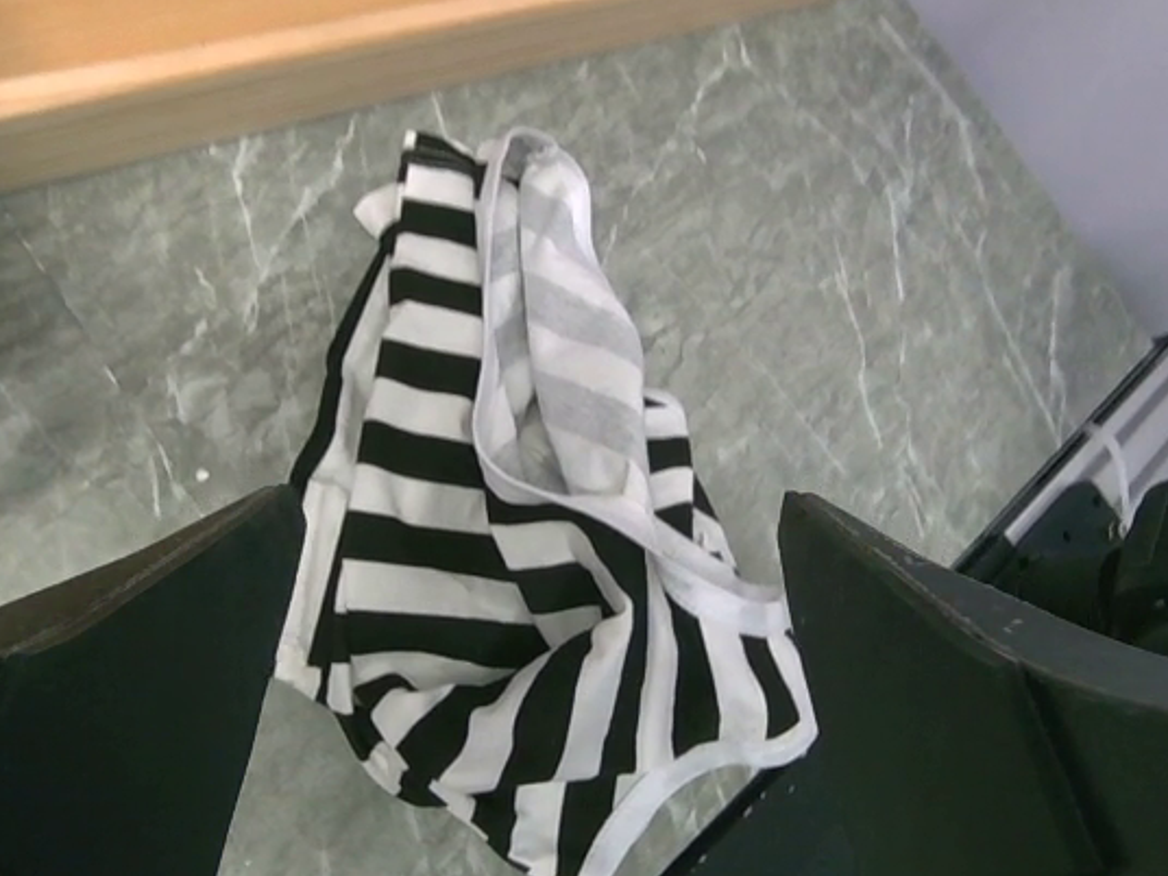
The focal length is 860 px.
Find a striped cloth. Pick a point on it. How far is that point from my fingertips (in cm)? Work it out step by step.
Where the fingertips would meet: at (538, 508), depth ≈ 14.9 cm
Striped cloth: at (528, 630), depth ≈ 36.1 cm
Forward = object depth − fingertip depth = 36.1 − 14.9 = 21.2 cm
Right of the fingertips ≈ -1.3 cm
Down from the fingertips ≈ 7.7 cm
Straight-line distance = √(forward² + right² + down²) = √(21.2² + (-1.3)² + 7.7²) = 22.6 cm
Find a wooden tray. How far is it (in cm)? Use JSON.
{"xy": [88, 20], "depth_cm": 38.7}
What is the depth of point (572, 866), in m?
0.313
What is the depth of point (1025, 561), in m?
0.496
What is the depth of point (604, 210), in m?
0.469
